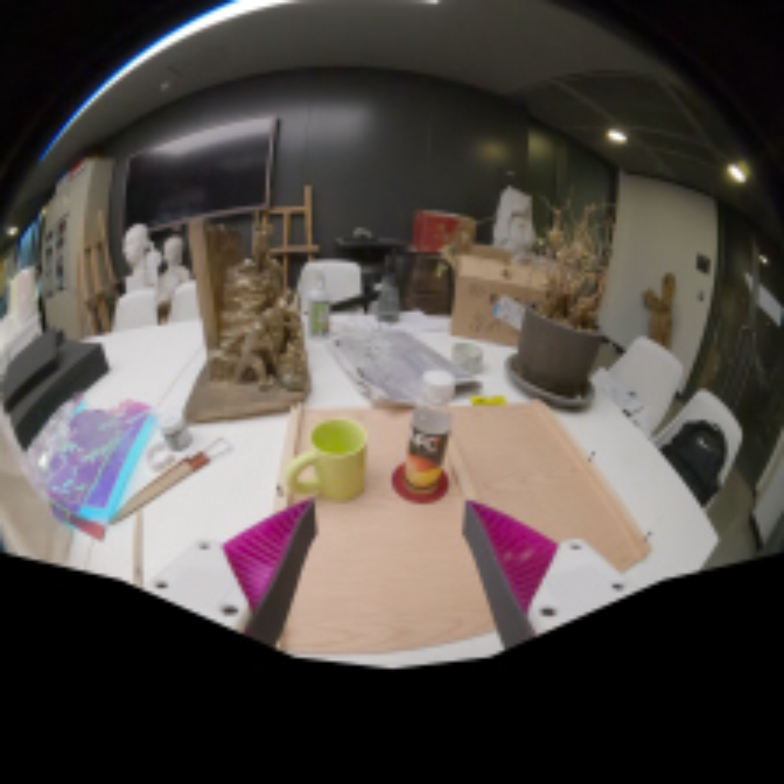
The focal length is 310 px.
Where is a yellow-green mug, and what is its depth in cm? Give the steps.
Location: (348, 470)
Endpoints: (295, 460), (365, 460)
Size in pixels = 365 - 295 = 70 px
Real size ≈ 9.1 cm
Depth = focal length · real size / size in pixels = 310 · 9.1 / 70 = 40.3 cm
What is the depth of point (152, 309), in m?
1.355
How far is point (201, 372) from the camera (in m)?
0.645
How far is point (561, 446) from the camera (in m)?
0.559
